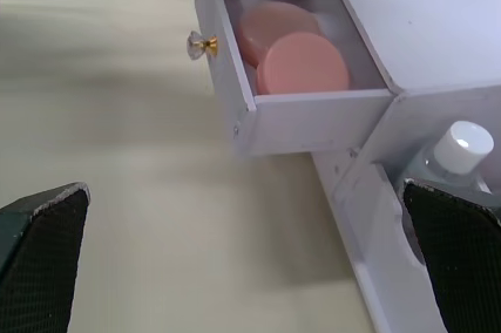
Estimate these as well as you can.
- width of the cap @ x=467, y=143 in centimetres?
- roughly 2.8 cm
